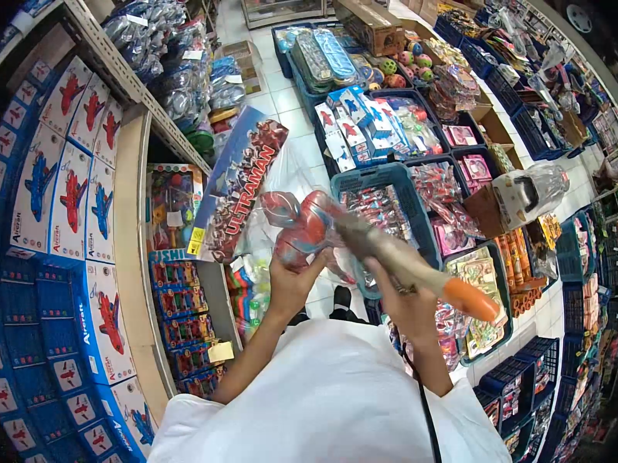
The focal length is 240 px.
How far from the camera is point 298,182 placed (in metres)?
1.726

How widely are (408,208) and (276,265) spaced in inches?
51.32

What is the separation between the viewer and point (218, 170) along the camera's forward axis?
0.646 ft

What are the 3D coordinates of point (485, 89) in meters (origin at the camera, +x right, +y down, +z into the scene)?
(2.225, -1.816, 1.953)

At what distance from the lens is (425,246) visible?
4.237 ft

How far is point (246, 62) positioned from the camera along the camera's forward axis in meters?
1.639

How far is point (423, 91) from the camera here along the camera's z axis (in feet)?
5.160

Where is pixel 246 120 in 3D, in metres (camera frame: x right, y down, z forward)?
(-0.058, -0.104, 0.200)

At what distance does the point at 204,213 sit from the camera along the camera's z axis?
20.3cm

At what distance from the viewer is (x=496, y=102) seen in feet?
6.385

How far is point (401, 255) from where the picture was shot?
8.29 inches

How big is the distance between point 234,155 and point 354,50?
2.406 m

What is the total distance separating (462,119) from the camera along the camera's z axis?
2.681 metres

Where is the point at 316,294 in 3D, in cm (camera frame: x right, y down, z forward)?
(5.1, 40.4, 150.1)
